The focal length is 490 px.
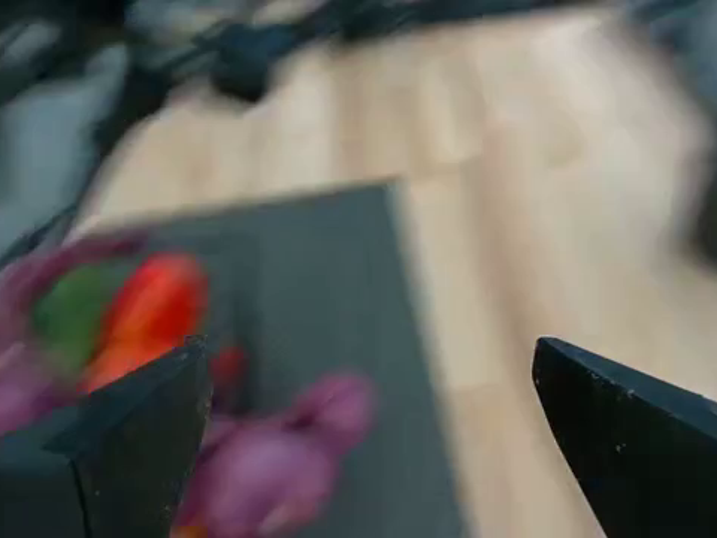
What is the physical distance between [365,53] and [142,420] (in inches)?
30.12

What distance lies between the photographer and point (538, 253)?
1.550 feet

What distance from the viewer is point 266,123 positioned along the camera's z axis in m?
0.65

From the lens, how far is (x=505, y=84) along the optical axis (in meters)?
0.65

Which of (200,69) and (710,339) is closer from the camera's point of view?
(200,69)

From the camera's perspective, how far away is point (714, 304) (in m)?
0.42

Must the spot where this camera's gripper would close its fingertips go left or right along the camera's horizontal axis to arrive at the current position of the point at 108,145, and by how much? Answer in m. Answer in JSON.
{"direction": "left", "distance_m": 0.120}

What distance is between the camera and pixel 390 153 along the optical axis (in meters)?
0.59

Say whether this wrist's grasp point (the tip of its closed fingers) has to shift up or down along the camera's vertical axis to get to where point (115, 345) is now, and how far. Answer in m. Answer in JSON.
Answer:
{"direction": "down", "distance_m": 0.030}

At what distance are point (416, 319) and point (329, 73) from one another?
0.45m

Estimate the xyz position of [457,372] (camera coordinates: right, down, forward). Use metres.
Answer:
(0.081, 0.086, 0.402)

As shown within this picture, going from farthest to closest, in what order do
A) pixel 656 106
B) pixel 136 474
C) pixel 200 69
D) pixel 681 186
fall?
pixel 656 106 → pixel 681 186 → pixel 200 69 → pixel 136 474

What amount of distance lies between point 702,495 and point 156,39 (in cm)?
24.4

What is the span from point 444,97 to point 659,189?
11.03 inches

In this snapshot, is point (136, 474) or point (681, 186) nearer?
point (136, 474)

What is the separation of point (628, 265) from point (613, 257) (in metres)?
0.01

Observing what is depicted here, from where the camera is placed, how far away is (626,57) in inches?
26.37

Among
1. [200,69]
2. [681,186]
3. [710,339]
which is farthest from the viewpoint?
[681,186]

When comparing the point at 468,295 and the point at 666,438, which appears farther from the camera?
the point at 468,295

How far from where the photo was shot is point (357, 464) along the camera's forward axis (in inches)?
14.28

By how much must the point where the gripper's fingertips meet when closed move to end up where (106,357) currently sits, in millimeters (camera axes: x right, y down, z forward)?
(-164, 37, 186)

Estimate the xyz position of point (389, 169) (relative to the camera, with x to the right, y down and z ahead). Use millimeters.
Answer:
(35, -116, 568)

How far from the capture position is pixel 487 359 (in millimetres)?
408

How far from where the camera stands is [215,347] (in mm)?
437

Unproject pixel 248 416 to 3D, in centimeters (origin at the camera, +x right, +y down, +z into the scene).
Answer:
(-9.1, 12.2, 39.3)

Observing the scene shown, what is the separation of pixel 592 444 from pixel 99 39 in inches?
9.34

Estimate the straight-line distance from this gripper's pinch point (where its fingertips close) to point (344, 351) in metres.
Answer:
0.32
